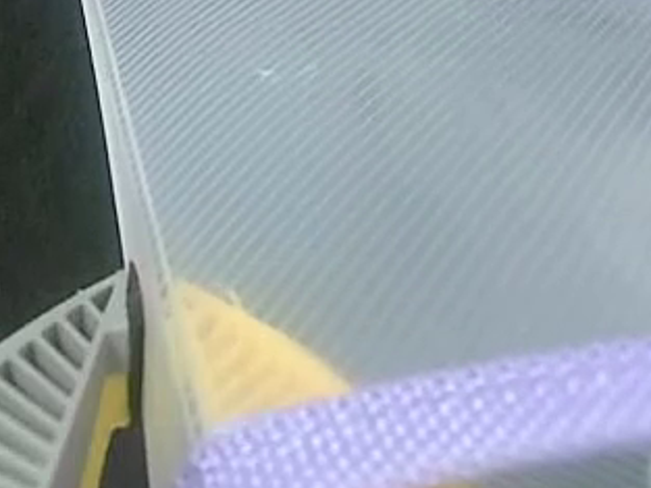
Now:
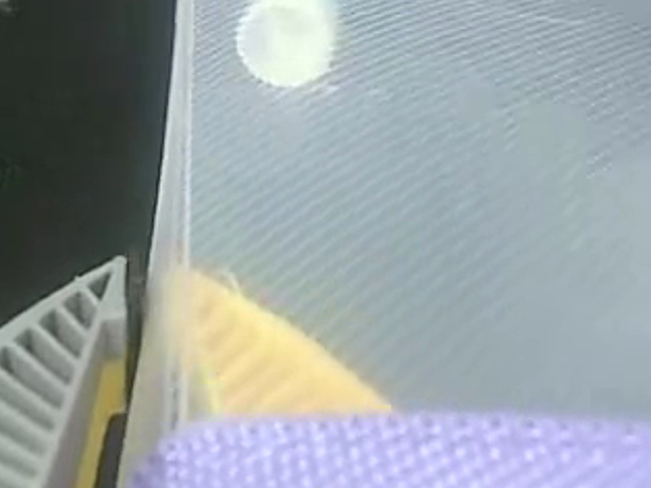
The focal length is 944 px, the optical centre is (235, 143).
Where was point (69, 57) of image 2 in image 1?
out of view
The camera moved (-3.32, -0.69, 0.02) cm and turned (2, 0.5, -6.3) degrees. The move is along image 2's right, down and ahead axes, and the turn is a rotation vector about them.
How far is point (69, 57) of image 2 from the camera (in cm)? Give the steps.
In image 1: out of view, so can't triangulate
Estimated depth ~ 25.3 cm
